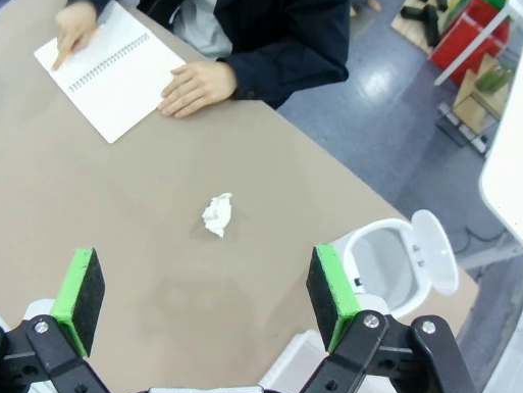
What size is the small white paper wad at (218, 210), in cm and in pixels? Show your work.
Real size ≈ 6.5 cm
Endpoints: (210, 231), (225, 193)
Apparent size = √((225 − 210)² + (231 − 193)²) = 41 px
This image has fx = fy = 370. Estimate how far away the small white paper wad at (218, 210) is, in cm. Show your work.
Distance from the camera = focal length × real size / apparent size = 370 × 6.5 / 41 = 58.7 cm
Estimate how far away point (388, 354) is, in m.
0.087
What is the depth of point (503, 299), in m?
1.503
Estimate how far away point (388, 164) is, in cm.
168.6
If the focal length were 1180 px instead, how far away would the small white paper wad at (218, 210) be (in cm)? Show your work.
Distance from the camera = focal length × real size / apparent size = 1180 × 6.5 / 41 = 187.1 cm
